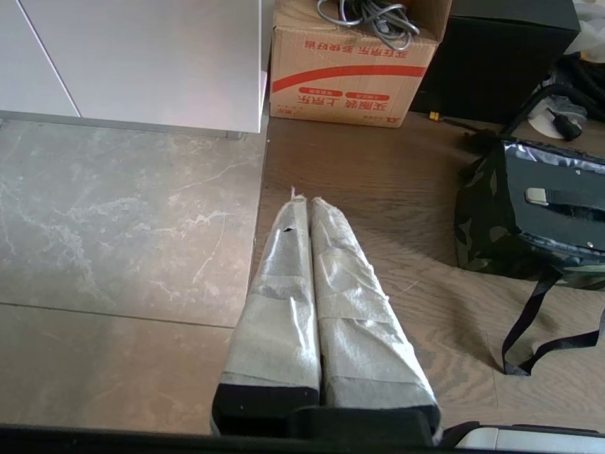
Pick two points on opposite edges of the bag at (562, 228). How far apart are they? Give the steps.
Actual span ~ 36.8 cm
Endpoints: (562, 147), (562, 349)
Span in pixels = 349 - 147 = 202 px
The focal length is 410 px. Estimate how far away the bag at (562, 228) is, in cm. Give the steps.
Distance = focal length * actual span / span in pixels = 410 * 36.8 / 202 = 74.7 cm
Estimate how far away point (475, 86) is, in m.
0.897
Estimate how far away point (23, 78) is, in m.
0.736
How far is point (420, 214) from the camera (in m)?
0.863
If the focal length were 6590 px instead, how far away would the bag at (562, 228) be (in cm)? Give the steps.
Distance = focal length * actual span / span in pixels = 6590 * 36.8 / 202 = 1200.6 cm
